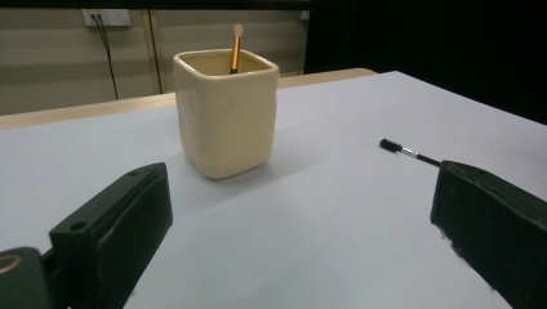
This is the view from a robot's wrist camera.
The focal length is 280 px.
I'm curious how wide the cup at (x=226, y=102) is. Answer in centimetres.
I'd estimate 9.5 centimetres.
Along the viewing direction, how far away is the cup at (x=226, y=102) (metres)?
Approximately 0.236 metres.
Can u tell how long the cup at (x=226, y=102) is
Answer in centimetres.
Estimated 13.4 centimetres.
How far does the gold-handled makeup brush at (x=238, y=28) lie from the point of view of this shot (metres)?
It's about 0.294 metres away.
